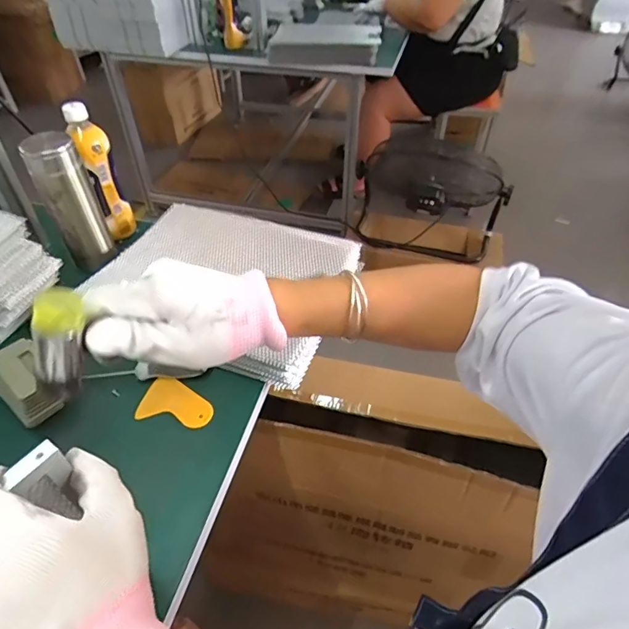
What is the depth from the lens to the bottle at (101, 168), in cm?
72.3
